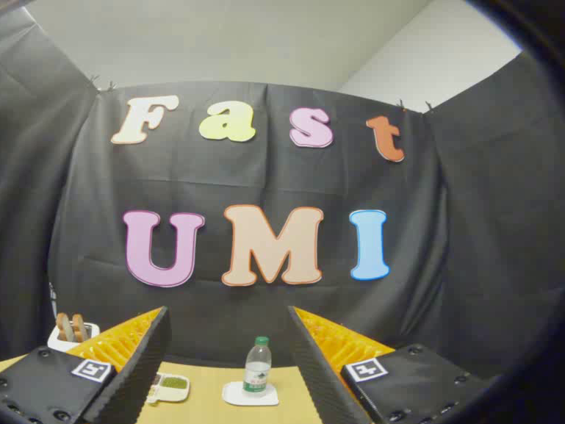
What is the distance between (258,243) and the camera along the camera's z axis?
0.795 metres

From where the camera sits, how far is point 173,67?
6.098 feet

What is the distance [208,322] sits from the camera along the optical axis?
27.07 inches

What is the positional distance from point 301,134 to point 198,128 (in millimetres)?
429

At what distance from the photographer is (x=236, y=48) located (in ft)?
5.825

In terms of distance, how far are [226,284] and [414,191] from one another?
2.961 feet

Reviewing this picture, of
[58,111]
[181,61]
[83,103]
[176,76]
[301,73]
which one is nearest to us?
[58,111]

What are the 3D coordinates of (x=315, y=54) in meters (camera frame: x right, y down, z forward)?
(0.442, -1.840, 1.948)

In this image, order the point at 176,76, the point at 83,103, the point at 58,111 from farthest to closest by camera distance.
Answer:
1. the point at 176,76
2. the point at 83,103
3. the point at 58,111

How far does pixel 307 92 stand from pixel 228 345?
128.7 centimetres

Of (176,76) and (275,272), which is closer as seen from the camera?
(275,272)

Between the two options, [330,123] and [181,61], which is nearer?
[330,123]

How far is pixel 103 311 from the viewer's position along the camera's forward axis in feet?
1.978

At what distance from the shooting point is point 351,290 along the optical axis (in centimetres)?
81.0

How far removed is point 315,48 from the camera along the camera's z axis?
1.876 meters

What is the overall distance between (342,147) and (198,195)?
634 millimetres

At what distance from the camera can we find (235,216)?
806mm

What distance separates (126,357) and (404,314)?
3.357 feet

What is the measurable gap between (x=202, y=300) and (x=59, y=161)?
881 millimetres

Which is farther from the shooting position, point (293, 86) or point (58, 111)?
point (293, 86)

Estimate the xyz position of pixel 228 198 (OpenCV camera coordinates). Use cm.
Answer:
(-18.8, -5.3, 82.2)

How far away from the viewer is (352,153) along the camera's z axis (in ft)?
3.209

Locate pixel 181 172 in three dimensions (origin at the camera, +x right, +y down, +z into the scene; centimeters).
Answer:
(-36.8, -17.1, 82.0)
